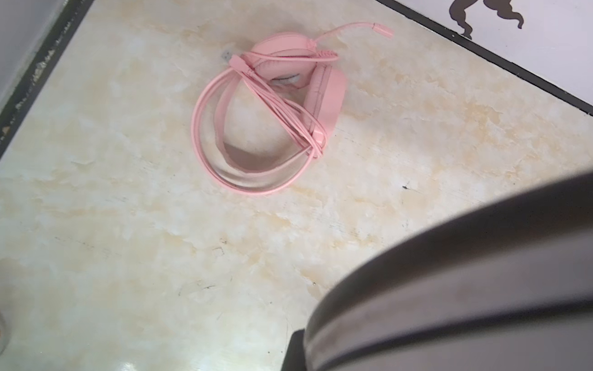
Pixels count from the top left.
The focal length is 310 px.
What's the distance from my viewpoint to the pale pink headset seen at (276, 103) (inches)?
About 15.7 inches.

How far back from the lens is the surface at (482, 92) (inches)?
About 21.7 inches.

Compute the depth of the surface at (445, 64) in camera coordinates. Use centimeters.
About 54.5 centimeters.

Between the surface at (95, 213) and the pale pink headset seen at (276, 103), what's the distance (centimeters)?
About 26.9 centimeters.

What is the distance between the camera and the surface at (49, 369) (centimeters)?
About 38.4 centimeters.

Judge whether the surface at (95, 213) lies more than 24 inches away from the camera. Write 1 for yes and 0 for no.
0

